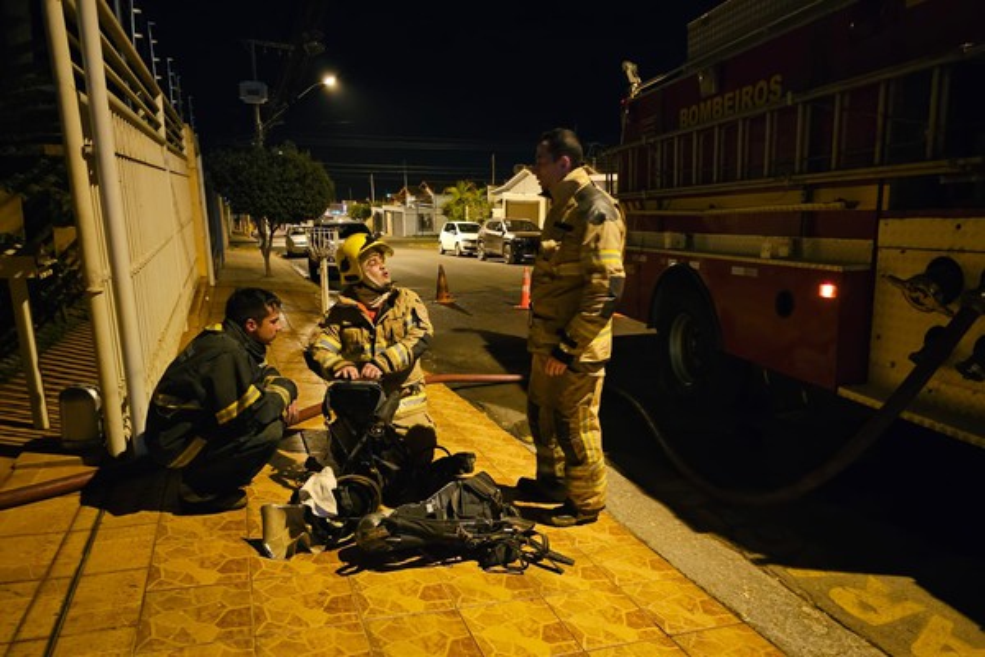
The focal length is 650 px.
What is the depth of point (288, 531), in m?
2.982
